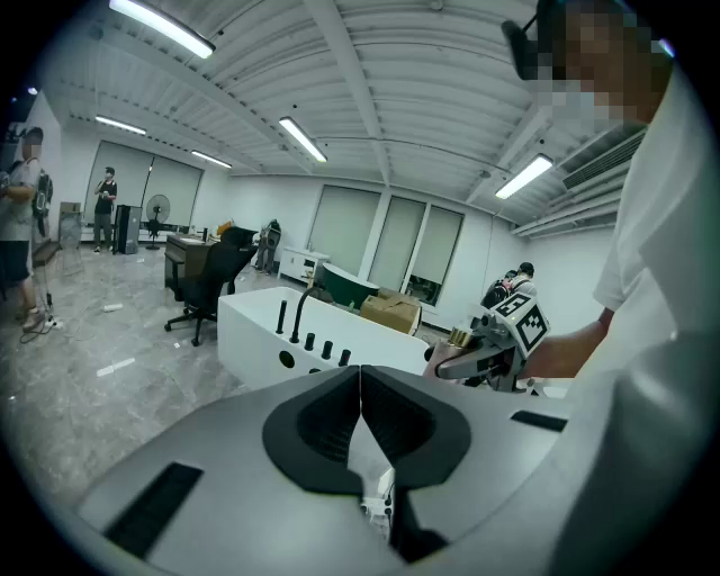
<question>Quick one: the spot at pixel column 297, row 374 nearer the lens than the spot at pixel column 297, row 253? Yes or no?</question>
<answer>Yes.</answer>
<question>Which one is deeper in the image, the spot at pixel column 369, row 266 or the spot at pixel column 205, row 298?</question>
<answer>spot at pixel column 369, row 266</answer>
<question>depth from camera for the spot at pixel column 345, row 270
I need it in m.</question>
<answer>3.97</answer>
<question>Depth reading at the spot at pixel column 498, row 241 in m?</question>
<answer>2.84</answer>
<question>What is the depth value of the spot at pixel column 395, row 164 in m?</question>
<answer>2.76</answer>
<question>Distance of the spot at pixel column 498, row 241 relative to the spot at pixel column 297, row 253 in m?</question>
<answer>4.27</answer>
